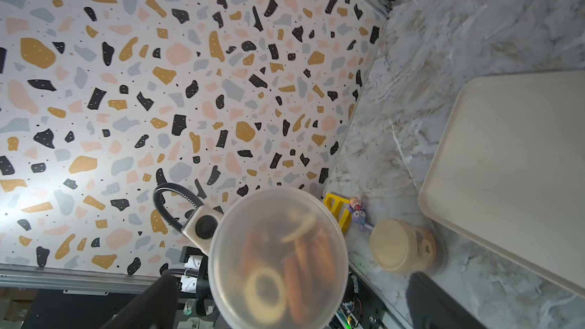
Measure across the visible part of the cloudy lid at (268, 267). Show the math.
True size ≈ 8.3 cm
Opposite edges: (209, 271), (347, 263)
Size in the image = √((347 − 209)² + (271 − 263)²) = 138 px
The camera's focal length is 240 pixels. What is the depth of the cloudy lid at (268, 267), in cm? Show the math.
Depth = focal length × true size / size in the image = 240 × 8.3 / 138 = 14.4 cm
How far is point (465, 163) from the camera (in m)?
0.436
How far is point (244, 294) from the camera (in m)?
0.135
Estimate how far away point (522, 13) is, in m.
0.430
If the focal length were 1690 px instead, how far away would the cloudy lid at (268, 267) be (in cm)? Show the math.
Depth = focal length × true size / size in the image = 1690 × 8.3 / 138 = 101.6 cm
